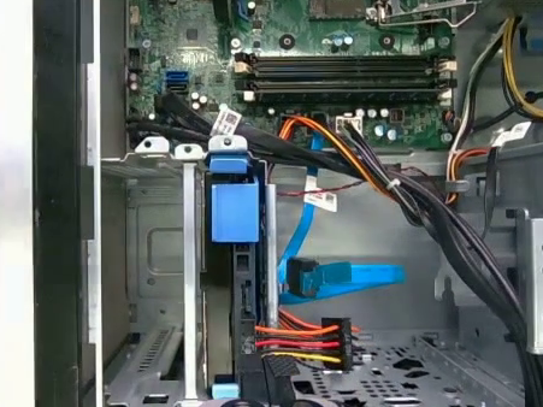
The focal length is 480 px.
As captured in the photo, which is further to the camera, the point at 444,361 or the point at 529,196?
the point at 444,361

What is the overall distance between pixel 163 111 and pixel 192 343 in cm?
16.7

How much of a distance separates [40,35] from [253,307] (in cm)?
15.2

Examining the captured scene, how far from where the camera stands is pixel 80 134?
198mm

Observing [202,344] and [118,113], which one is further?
[118,113]

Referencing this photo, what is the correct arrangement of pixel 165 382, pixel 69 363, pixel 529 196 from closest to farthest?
pixel 69 363
pixel 165 382
pixel 529 196

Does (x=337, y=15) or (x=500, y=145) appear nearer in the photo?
(x=500, y=145)

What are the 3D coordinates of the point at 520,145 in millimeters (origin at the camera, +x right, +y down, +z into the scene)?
(145, -34, 289)

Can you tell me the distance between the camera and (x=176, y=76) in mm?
349

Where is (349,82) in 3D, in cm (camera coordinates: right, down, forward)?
(5.7, -8.9, 35.5)

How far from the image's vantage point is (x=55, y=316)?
0.195 metres

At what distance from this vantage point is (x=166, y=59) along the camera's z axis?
35.4 cm

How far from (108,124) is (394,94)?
19.8 centimetres

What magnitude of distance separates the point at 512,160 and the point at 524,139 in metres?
0.016

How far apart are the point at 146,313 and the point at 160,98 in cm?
16.6

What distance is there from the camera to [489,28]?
1.254 feet

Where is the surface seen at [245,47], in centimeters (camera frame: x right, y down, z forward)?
(-2.0, -11.8, 36.0)

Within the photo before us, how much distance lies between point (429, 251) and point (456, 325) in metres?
0.063

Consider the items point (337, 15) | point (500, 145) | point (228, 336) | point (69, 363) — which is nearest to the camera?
point (69, 363)

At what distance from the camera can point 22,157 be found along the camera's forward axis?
1.199 ft

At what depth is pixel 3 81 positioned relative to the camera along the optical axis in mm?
364

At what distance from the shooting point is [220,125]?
0.950ft

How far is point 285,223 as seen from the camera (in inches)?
14.71
